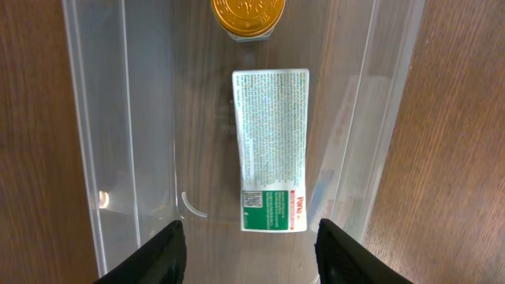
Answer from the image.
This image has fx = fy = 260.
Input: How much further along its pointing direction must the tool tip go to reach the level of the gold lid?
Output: Around 78mm
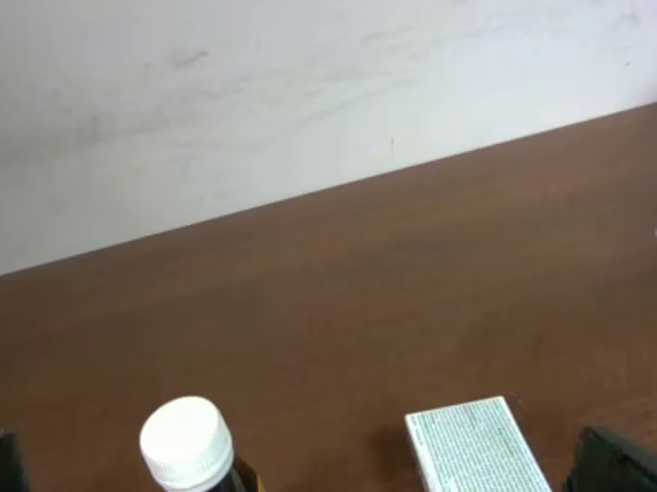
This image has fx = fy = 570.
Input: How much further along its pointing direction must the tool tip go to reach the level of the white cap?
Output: Around 62mm
